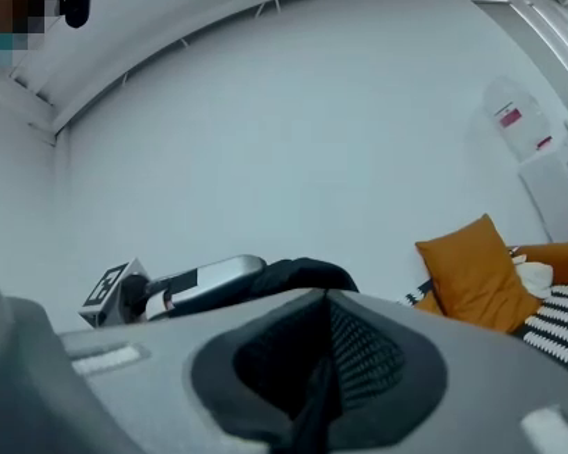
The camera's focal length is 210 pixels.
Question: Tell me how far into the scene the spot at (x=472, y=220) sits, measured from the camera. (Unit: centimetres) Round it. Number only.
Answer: 91

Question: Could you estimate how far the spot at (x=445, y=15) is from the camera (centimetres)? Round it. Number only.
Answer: 94

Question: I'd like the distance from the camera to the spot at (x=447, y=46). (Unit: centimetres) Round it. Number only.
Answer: 95

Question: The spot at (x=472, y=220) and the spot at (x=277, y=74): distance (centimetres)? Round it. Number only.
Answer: 157

